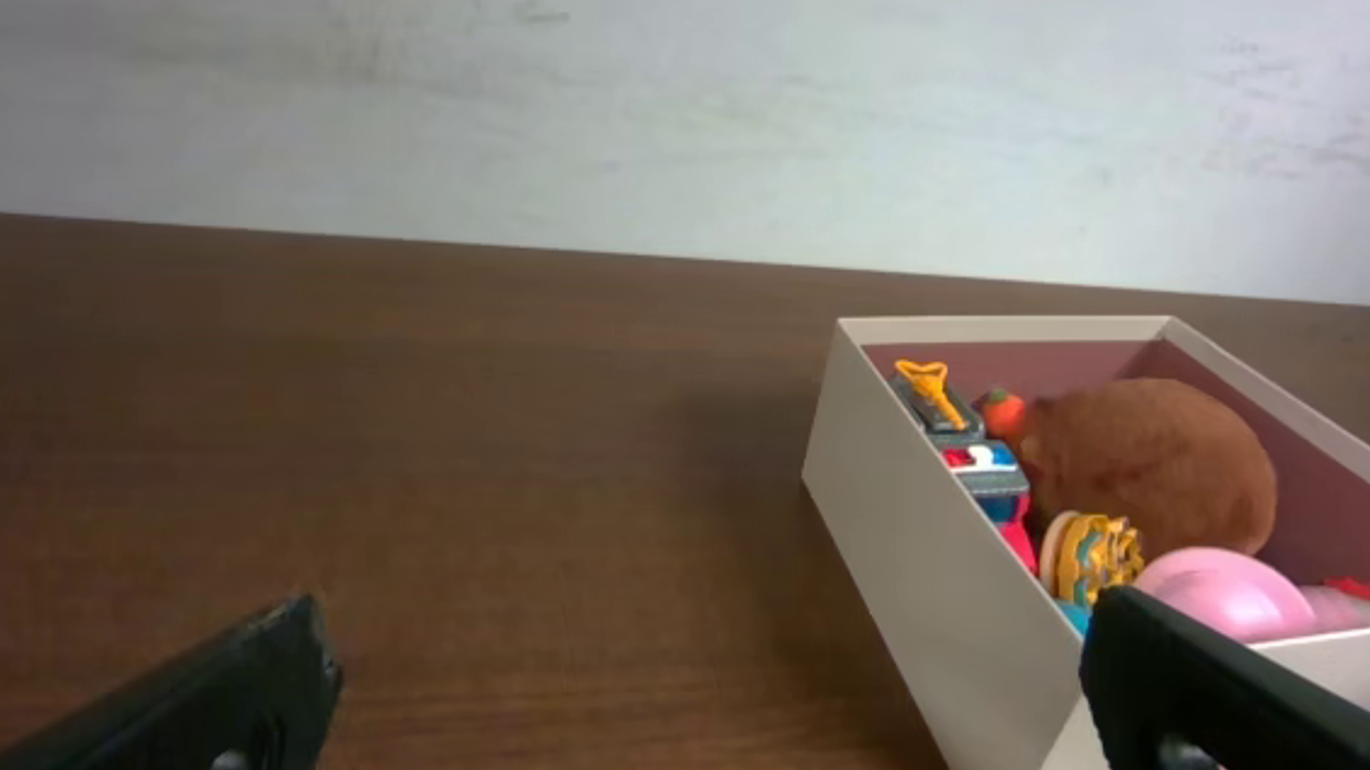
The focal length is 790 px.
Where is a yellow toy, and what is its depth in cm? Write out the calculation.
Location: (1089, 559)
Opposite edges: (1040, 557), (1142, 566)
Span in pixels = √((1142 − 1040)² + (566 − 557)²) = 102 px
Physical span ≈ 4.1 cm
Depth = focal length × physical span ÷ span in pixels = 790 × 4.1 ÷ 102 = 31.8 cm
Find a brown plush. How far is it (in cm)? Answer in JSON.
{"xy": [1138, 450], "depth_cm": 33.4}
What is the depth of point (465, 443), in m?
0.394
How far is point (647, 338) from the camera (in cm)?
51.0
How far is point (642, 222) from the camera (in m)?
0.615
